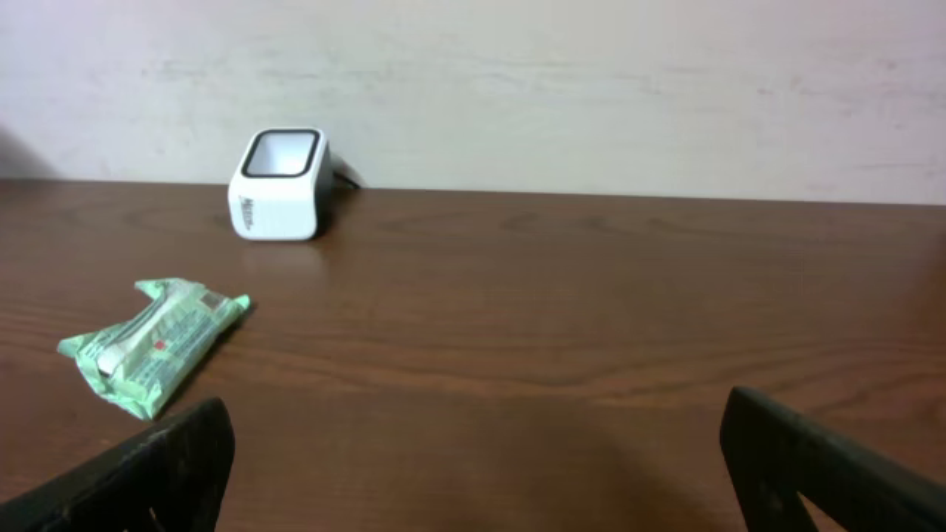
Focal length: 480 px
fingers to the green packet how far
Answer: That's about 28.9 centimeters.
